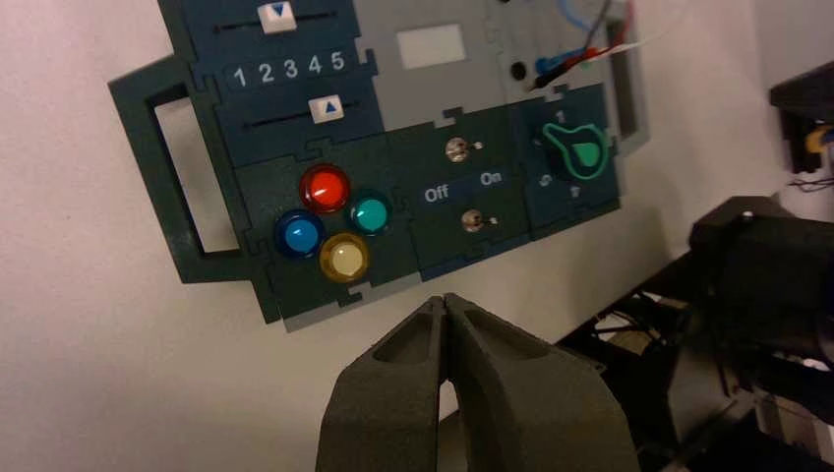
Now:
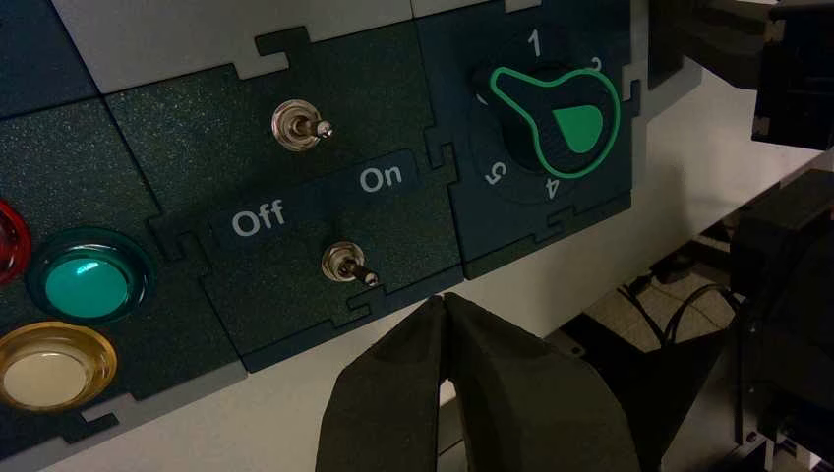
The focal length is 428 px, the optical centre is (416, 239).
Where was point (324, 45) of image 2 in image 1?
[469, 115]
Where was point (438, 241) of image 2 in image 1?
[517, 215]
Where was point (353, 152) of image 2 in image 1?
[479, 164]
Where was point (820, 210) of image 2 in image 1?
[737, 213]
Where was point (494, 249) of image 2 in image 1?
[546, 223]
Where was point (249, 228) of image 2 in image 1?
[432, 198]
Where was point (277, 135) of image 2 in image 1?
[447, 153]
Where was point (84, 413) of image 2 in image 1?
[349, 289]
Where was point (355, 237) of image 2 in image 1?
[478, 207]
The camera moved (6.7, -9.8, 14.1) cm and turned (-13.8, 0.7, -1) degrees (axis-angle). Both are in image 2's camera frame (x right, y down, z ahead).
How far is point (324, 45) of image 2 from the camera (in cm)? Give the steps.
Same point in image 1: (469, 115)
Lens distortion: small
Corrected for the turn = (469, 115) rotated by (13.8, -0.7, 1) degrees = (472, -6)
Disparity in x = 472 - 324 = 148 px
Pixels from centre = 472 - 416 = 56 px
Depth = (focal length · move right - pixels from centre · move ahead) / disparity = (428 · 6.7 - 56 · 14.1) / 148 = (2867.6 - 789.6) / 148 = 2078 / 148 = 14.0 cm
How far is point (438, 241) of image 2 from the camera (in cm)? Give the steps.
Same point in image 1: (517, 215)
Lens distortion: small
Corrected for the turn = (517, 215) rotated by (13.8, -0.7, 1) degrees = (517, 110)
Disparity in y = 110 - 241 = -131 px
Pixels from centre = 110 - 239 = -129 px
Depth = (focal length · move down - pixels from centre · move ahead) / disparity = (428 · (-9.8) - (-129) · 14.1) / (-131) = (-4194.4 - (-1818.9)) / (-131) = -2375.5 / (-131) = 18.1 cm
